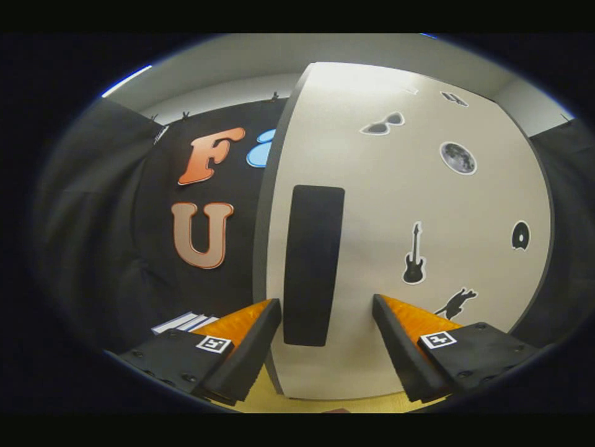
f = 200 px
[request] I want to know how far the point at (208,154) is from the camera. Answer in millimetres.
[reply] I'd say 915 millimetres.
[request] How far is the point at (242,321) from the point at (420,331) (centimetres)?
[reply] Close to 10.8 centimetres.
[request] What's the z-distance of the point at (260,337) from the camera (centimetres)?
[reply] The camera is 10.2 centimetres from the point at (260,337).
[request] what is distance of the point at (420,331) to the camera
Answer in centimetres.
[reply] The point at (420,331) sits about 8.2 centimetres away.
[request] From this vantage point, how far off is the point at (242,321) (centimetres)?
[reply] It's roughly 11.3 centimetres from the lens.
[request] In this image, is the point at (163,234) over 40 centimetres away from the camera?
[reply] yes
